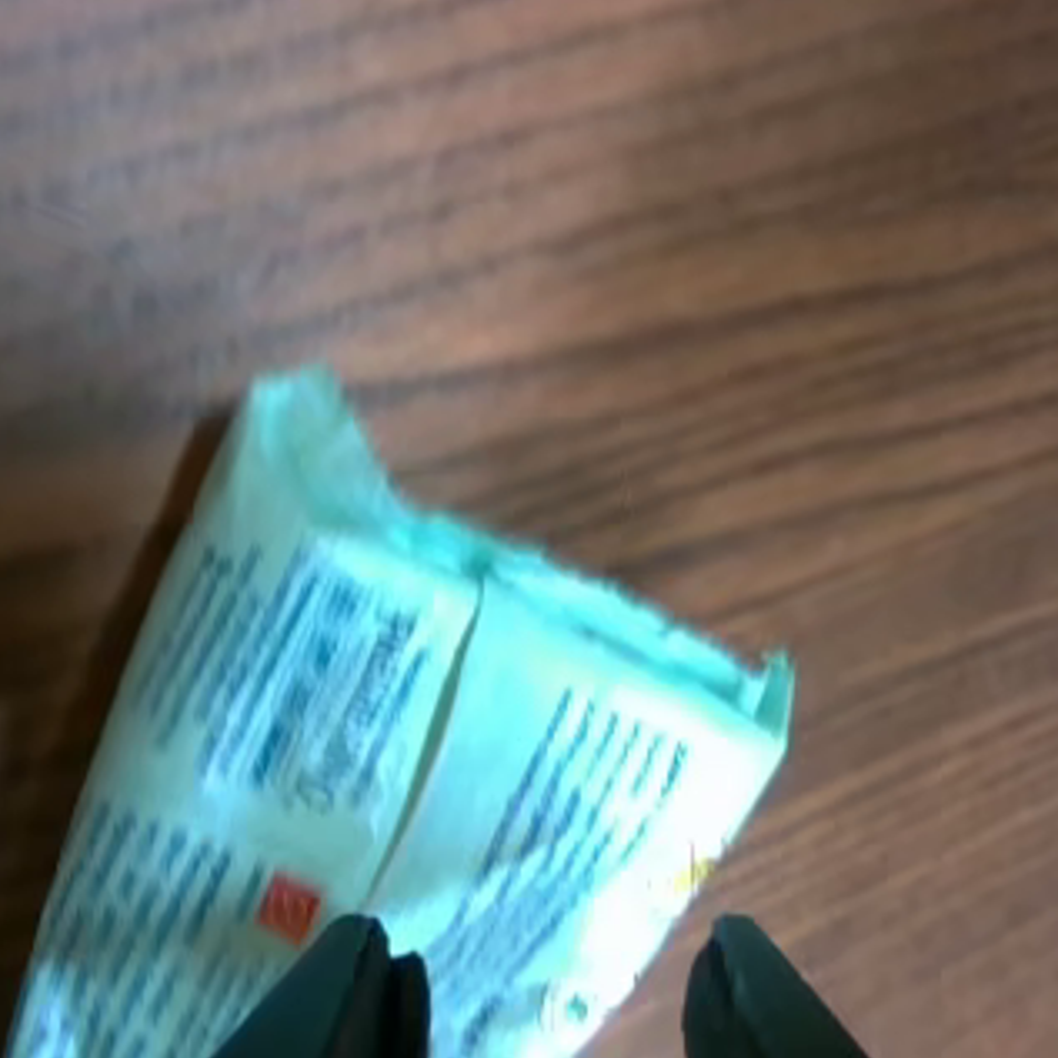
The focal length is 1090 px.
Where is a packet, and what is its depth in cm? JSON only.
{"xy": [428, 742], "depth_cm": 10.6}
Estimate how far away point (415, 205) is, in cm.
13.3
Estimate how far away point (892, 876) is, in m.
0.183
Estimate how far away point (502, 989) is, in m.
0.118
